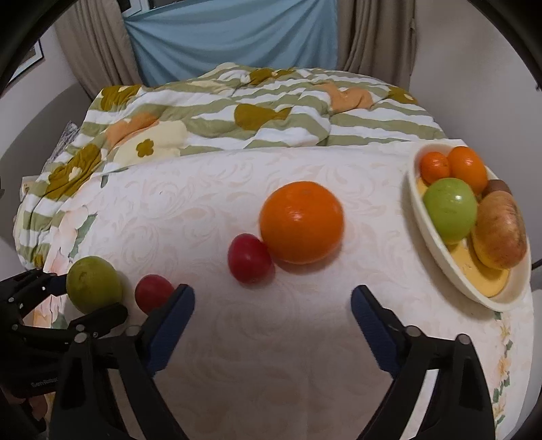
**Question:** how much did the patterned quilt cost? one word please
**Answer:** unknown

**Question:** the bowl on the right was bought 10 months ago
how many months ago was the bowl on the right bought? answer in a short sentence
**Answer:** it was bought 10 months ago.

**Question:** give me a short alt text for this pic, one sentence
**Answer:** a black robotic gripper reaches over a pale tabletop with some fruit on it.

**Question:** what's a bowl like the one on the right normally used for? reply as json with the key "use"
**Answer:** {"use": "holding food"}

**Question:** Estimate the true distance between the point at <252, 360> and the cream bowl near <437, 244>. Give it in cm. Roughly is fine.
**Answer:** 15 centimetres

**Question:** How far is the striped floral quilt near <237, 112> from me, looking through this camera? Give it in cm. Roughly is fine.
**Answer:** 54 centimetres

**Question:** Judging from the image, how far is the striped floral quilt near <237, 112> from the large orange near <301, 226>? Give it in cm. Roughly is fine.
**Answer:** 56 centimetres

